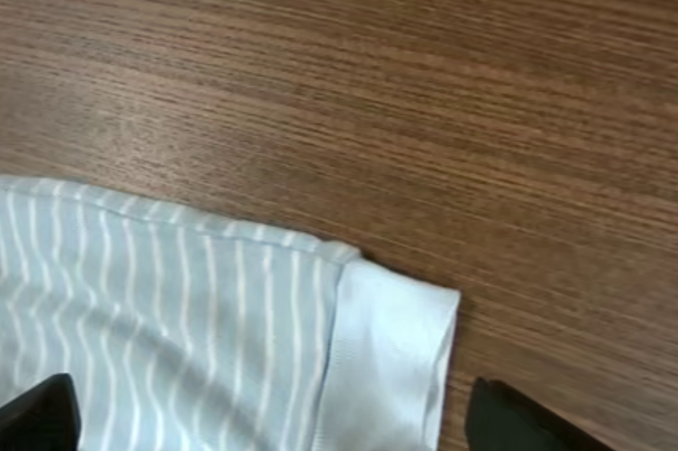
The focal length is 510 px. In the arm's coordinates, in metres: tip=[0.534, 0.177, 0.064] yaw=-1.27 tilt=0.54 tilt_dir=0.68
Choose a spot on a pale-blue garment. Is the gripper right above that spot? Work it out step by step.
Pale-blue garment: pixel (249, 348)
Spot straight below the gripper: (330, 339)
Offset right in the image ≈ -0.028 m
Offset up in the image ≈ -0.005 m
Image right, in the arm's axes = (cos(yaw), sin(yaw)) = (cos(-1.27), sin(-1.27)) = (0.296, -0.955)
Image up, in the arm's axes = (-sin(yaw), cos(yaw)) = (0.955, 0.296)
Move = offset right · image right + offset up · image up = -0.028 · (0.296, -0.955) + (-0.005) · (0.955, 0.296) = (-0.013, 0.025) m
New position = tip + move = (0.534, 0.177) + (-0.013, 0.025) = (0.521, 0.202) m
Length of the move = √((-0.013)² + 0.025²) = 0.028 m
Lined up (within 0.02 m)? 0.028 ≥ 0.02, so no
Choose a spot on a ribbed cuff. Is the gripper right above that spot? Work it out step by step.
Ribbed cuff: pixel (394, 317)
Spot straight below the gripper: (330, 339)
Offset right in the image ≈ 0.020 m
Offset up in the image ≈ 0.007 m
Image right, in the arm's axes = (cos(yaw), sin(yaw)) = (cos(-1.27), sin(-1.27)) = (0.296, -0.955)
Image up, in the arm's axes = (-sin(yaw), cos(yaw)) = (0.955, 0.296)
Move = offset right · image right + offset up · image up = 0.020 · (0.296, -0.955) + 0.007 · (0.955, 0.296) = (0.013, -0.017) m
New position = tip + move = (0.534, 0.177) + (0.013, -0.017) = (0.547, 0.160) m
Length of the move = √(0.013² + (-0.017)²) = 0.021 m
Lined up (within 0.02 m)? 0.021 ≥ 0.02, so no
